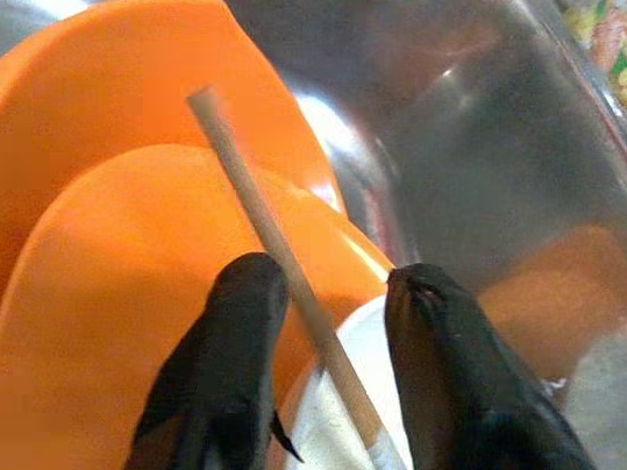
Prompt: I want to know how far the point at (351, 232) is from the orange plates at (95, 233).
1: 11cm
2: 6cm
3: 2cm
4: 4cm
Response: 1

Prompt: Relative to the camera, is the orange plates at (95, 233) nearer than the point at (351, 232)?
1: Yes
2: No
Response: 1

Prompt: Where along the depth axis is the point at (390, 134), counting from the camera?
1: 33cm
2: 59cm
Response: 1

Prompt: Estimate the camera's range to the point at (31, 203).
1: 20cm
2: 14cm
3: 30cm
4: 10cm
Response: 2

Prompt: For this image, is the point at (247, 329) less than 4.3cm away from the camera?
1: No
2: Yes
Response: 1

